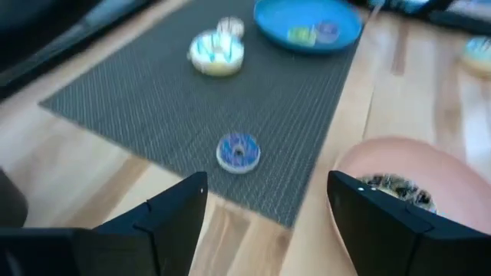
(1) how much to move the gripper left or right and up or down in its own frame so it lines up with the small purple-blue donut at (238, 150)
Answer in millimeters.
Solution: 21 millimeters left and 53 millimeters down
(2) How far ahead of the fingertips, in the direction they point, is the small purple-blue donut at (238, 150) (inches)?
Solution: 6.6 inches
